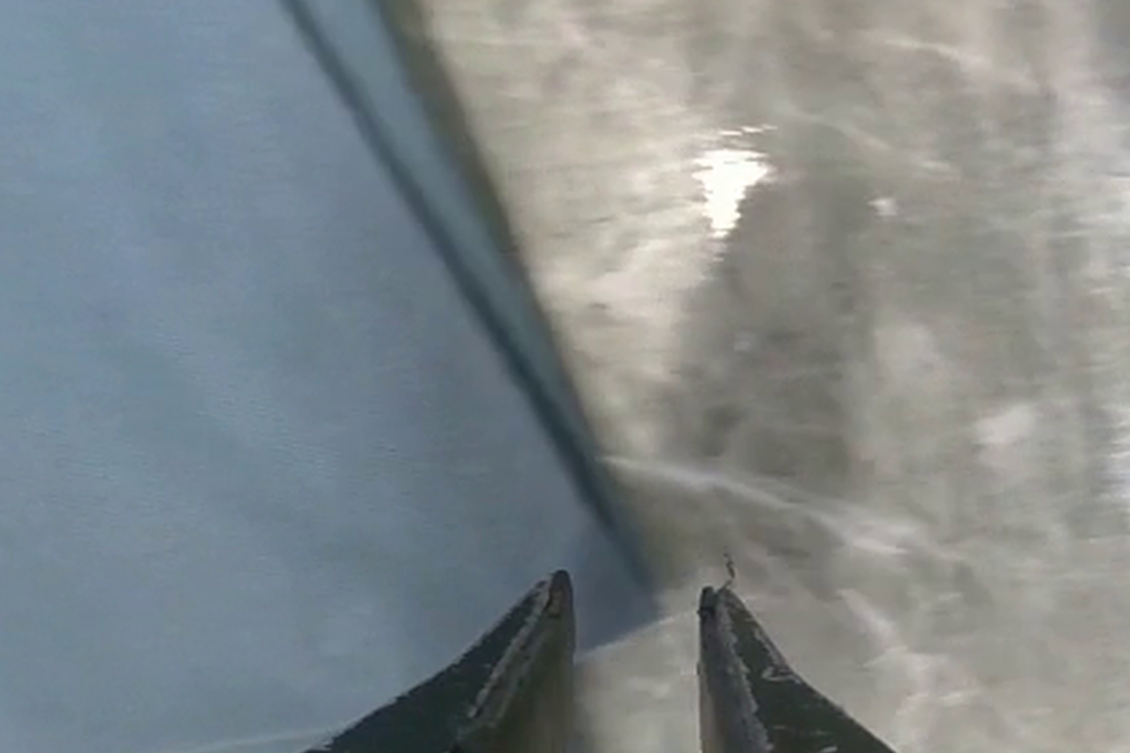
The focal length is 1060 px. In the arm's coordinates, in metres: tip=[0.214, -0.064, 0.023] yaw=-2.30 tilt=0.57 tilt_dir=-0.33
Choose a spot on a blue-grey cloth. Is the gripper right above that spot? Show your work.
Blue-grey cloth: at (205, 439)
Going straight down, the gripper lands at: (667, 563)
Error right in the picture ≈ -0.080 m
Error up in the picture ≈ 0.014 m
Picture right, in the arm's axes = (cos(yaw), sin(yaw)) = (cos(-2.30), sin(-2.30)) = (-0.666, -0.746)
Picture up, in the arm's axes = (-sin(yaw), cos(yaw)) = (0.746, -0.666)
Move = error right × picture right + error up × picture up = -0.080 × (-0.666, -0.746) + 0.014 × (0.746, -0.666) = (0.064, 0.050) m
Target = tip + move = (0.214, -0.064) + (0.064, 0.050) = (0.278, -0.014) m
Length of the move = √(0.064² + 0.050²) = 0.081 m
Lined up (within 0.02 m)? 0.081 ≥ 0.02, so no
